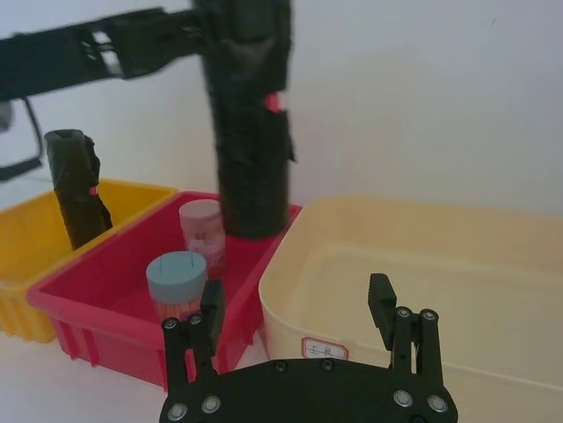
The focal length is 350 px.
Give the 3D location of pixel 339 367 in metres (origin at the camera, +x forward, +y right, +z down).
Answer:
(0.110, 0.018, 0.050)

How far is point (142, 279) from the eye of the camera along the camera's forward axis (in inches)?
16.00

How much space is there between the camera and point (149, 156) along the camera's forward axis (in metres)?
0.604

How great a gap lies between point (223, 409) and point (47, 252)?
1.562ft

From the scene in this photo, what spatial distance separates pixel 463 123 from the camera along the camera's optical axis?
0.426m

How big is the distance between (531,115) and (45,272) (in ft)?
1.767

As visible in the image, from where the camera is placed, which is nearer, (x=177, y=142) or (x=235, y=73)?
(x=235, y=73)

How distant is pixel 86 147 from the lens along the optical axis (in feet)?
1.345

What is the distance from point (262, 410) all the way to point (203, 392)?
0.063 feet

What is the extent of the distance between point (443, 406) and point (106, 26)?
0.190 metres

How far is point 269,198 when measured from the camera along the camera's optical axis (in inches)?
8.99

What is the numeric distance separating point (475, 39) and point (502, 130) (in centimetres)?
11.3

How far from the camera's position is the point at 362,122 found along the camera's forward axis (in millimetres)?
462

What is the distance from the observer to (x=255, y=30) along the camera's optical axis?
0.562 ft

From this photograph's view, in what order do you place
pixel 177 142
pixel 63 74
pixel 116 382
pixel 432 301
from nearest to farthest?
pixel 63 74 → pixel 116 382 → pixel 432 301 → pixel 177 142

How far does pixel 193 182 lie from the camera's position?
596mm

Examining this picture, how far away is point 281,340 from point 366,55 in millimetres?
353

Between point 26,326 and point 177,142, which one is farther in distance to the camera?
point 177,142

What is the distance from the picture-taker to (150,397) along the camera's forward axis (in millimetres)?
280

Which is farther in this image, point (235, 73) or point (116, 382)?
point (116, 382)

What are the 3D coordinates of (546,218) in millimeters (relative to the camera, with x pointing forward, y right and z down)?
(393, 303, 9)

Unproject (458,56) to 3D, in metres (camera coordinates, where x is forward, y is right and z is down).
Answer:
(0.396, 0.203, -0.179)

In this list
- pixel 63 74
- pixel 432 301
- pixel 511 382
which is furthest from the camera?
pixel 432 301
